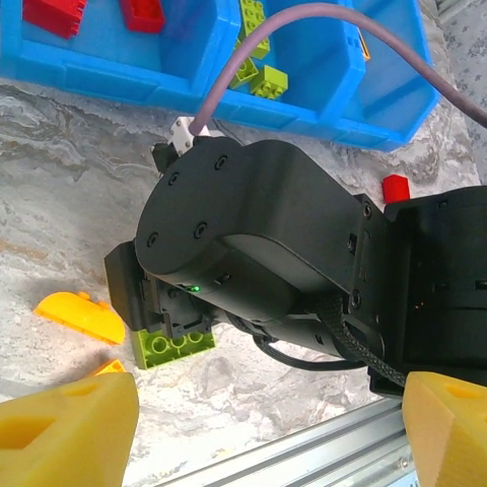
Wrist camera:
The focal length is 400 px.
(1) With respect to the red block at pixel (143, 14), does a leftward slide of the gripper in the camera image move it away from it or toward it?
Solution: toward it
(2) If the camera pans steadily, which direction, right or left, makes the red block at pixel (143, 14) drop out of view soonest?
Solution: right
